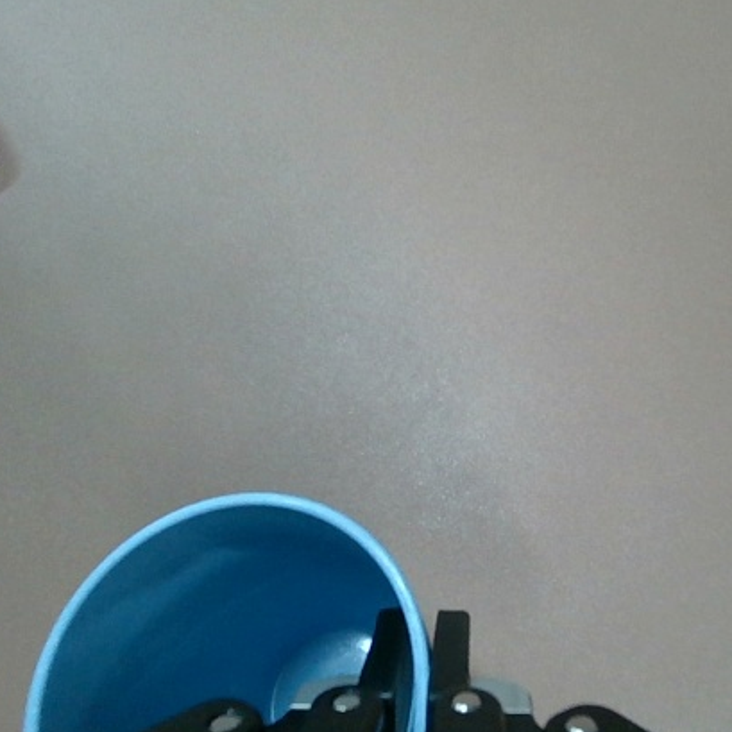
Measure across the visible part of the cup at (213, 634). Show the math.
Real size ~ 7.5 cm
Opposite edges: (45, 643), (422, 624)
Size in the image = sqrt((422 - 45)**2 + (643 - 624)**2) = 377 px
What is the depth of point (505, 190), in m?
0.281
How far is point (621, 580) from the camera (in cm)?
23.1
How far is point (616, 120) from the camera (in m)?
0.286
